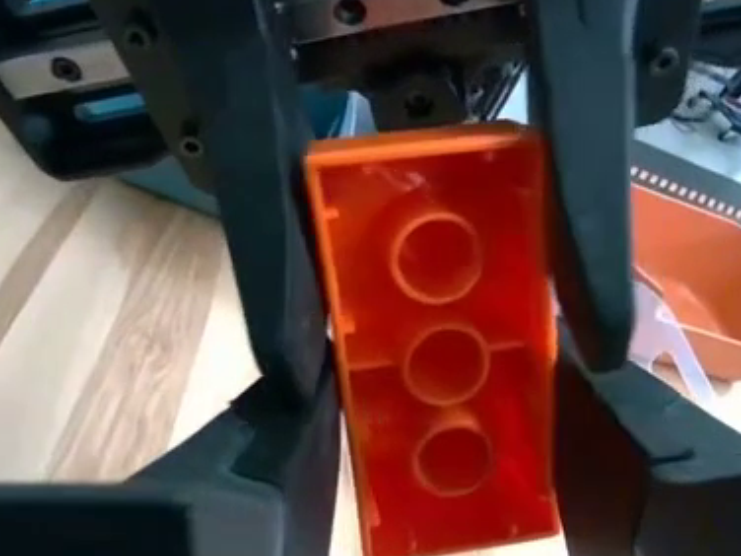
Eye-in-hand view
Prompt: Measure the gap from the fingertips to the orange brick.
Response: Approximately 18mm

